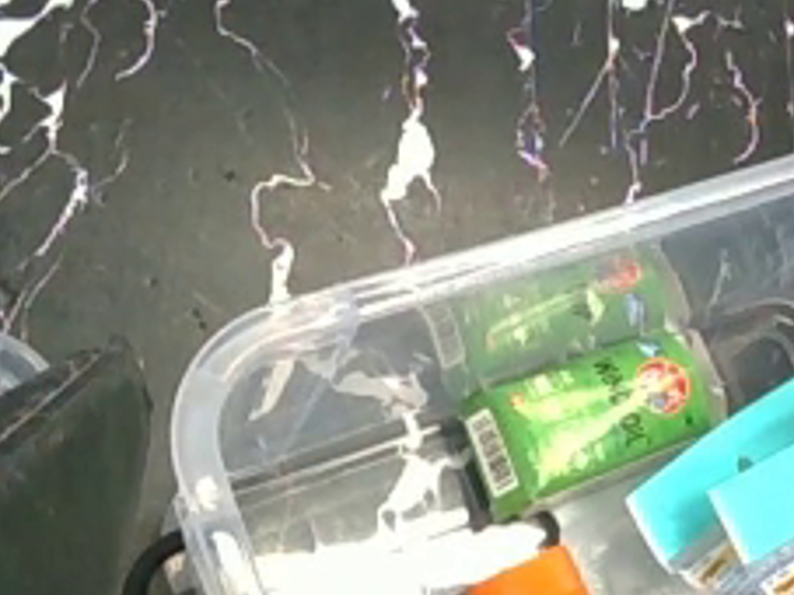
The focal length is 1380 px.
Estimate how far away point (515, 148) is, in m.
0.415
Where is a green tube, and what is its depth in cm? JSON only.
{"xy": [561, 428], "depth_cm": 35.8}
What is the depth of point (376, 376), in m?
0.305
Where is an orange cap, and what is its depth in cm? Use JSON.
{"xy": [536, 593], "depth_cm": 33.0}
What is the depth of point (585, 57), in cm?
43.3
